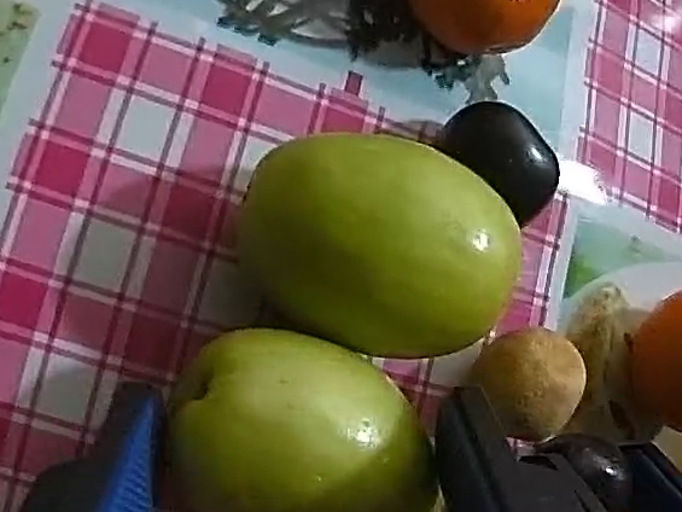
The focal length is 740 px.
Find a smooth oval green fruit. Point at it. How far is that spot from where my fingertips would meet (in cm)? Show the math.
Where the fingertips would meet: at (290, 397), depth ≈ 13.1 cm
Smooth oval green fruit: at (371, 240), depth ≈ 11.9 cm
Ahead = object depth - fingertip depth = 11.9 - 13.1 = -1.2 cm
Right of the fingertips ≈ 1.3 cm
Down from the fingertips ≈ -2.9 cm
Distance = √(ahead² + right² + down²) = √((-1.2)² + 1.3² + (-2.9)²) = 3.4 cm
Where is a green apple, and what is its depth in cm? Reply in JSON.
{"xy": [296, 448], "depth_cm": 10.7}
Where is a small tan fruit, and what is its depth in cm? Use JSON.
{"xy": [531, 377], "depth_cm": 14.1}
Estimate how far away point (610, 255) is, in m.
0.178
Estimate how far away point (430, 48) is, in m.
0.169
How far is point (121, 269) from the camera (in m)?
0.139
